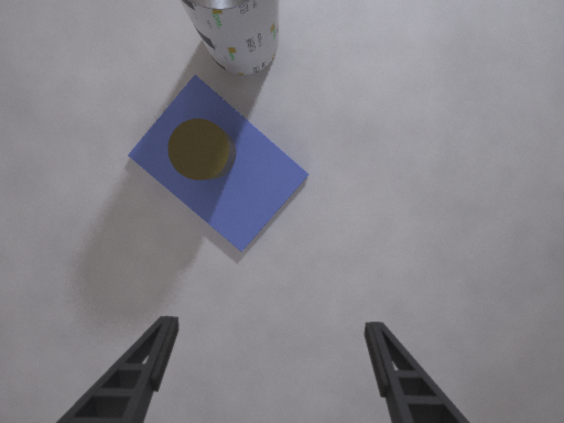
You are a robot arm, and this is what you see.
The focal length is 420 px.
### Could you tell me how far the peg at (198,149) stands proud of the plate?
About 5 centimeters.

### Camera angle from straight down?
About 5°.

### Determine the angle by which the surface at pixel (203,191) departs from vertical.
About 90°.

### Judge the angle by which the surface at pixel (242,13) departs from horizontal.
About 90°.

